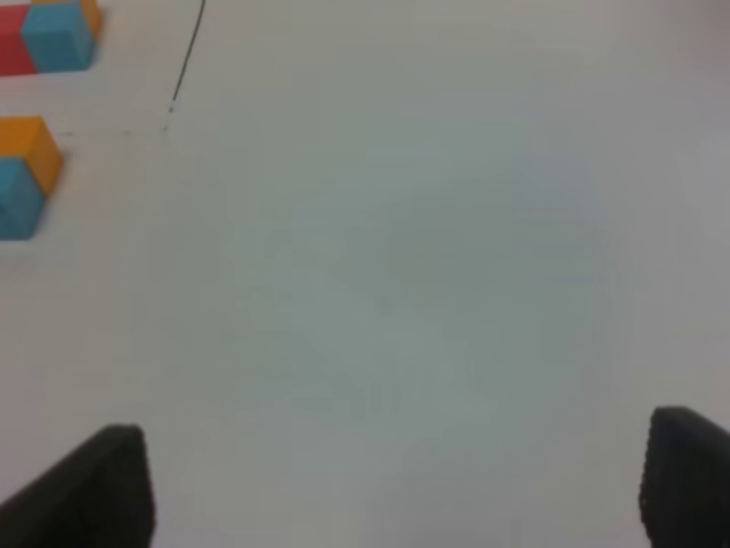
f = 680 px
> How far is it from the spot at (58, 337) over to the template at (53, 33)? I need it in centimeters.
23.4 cm
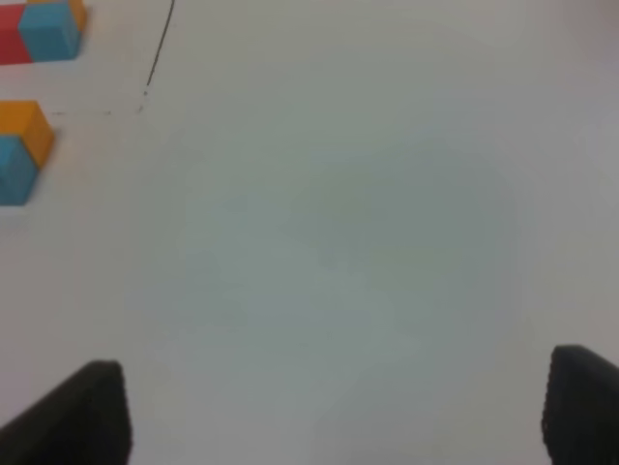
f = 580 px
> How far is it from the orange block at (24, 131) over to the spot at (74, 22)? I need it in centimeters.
15.1 cm
